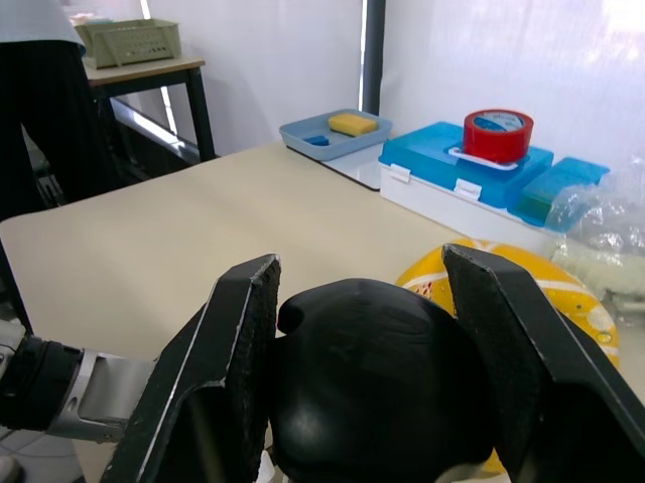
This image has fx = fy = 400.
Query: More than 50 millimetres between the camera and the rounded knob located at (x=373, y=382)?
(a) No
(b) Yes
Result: b
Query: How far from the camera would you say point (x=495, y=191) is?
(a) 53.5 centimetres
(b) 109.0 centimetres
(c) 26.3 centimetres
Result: a
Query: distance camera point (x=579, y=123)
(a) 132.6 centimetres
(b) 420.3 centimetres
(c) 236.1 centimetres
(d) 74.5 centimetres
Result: d
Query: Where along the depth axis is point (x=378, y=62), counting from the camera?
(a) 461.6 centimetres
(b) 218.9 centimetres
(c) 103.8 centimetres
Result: c
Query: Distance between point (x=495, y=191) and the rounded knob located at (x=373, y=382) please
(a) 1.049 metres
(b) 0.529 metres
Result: b
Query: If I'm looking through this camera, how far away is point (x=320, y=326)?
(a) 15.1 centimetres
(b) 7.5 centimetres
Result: b
